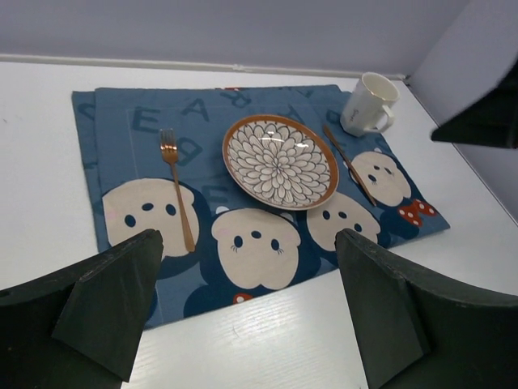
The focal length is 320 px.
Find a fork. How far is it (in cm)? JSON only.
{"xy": [167, 142], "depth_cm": 51.9}
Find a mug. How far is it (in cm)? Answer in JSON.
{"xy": [373, 97], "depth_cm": 59.1}
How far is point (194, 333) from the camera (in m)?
0.38
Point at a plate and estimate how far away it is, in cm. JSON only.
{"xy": [278, 160], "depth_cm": 56.5}
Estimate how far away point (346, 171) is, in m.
0.61
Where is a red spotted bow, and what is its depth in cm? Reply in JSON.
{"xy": [409, 212], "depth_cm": 59.5}
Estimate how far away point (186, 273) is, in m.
0.41
